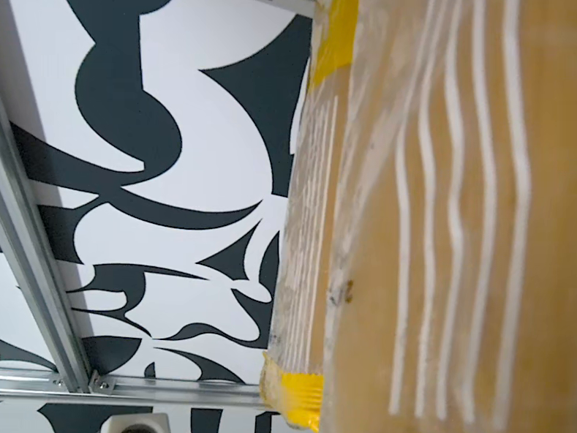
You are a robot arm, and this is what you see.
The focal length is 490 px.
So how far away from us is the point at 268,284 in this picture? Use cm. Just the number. 64.3
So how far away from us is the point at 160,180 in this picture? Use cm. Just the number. 51.8
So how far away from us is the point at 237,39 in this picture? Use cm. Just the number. 40.2
